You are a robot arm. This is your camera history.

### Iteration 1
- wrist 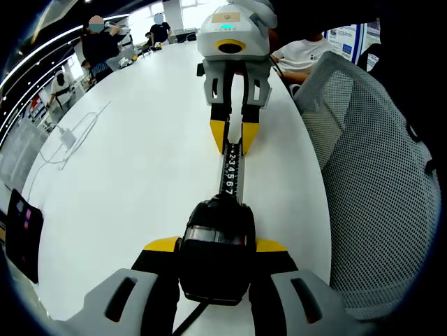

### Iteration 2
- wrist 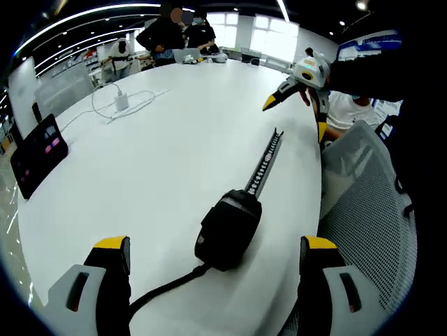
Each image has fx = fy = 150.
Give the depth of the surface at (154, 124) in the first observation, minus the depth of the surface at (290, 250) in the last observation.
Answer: 3.6 in
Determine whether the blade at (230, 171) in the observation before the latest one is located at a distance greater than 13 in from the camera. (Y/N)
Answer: N
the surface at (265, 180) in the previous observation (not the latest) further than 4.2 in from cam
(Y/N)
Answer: Y
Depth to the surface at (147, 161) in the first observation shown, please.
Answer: 8.6 in
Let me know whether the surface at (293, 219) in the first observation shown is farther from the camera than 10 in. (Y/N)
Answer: N
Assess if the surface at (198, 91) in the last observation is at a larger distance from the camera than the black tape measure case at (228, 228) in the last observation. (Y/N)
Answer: Y
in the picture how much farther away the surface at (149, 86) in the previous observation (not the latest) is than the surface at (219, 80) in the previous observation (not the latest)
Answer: 9.0 in
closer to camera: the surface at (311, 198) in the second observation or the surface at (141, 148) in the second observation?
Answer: the surface at (311, 198) in the second observation
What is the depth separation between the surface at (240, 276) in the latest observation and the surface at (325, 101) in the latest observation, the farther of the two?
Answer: 3.9 in
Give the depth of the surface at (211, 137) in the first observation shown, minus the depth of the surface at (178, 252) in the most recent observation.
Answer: 2.8 in
